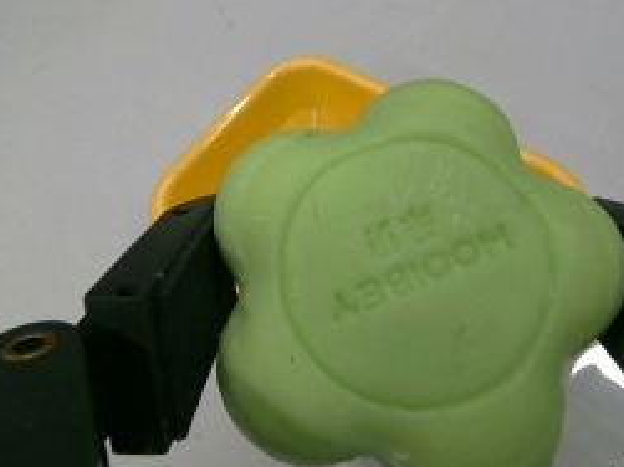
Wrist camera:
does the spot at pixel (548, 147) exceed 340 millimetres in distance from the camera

no

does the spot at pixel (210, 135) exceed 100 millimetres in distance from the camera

yes

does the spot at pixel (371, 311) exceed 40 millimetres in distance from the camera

yes

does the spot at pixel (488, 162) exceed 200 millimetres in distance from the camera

no

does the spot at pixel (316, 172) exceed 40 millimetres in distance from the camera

yes

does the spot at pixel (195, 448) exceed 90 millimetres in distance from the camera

yes

